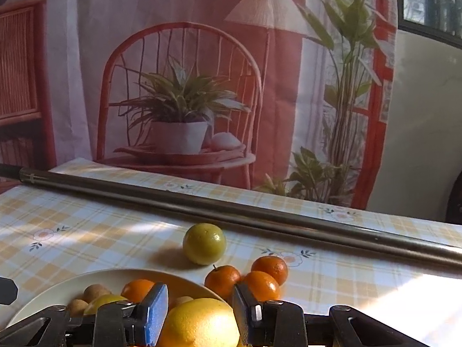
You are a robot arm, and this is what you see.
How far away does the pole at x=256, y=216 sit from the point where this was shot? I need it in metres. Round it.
About 0.40 m from the camera.
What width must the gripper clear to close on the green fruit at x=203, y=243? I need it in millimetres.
Around 47 mm across.
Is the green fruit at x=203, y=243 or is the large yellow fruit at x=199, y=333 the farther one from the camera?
the green fruit
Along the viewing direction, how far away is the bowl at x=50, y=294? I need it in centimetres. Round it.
25 cm or so.
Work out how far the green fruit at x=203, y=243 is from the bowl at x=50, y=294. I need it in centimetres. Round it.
16 cm or so.
